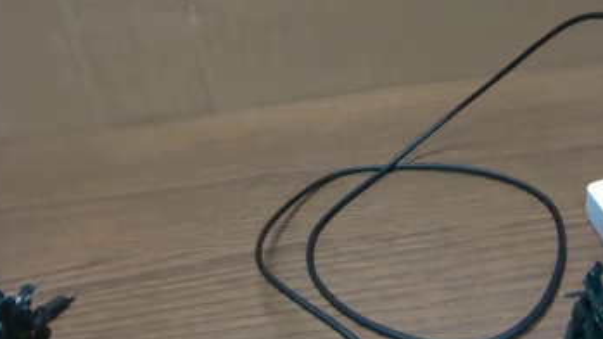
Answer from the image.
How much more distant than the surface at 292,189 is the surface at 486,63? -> About 124 millimetres.
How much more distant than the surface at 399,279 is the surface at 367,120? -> About 200 millimetres.
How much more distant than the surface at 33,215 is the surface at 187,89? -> About 124 millimetres.
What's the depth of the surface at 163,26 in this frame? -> About 616 millimetres.
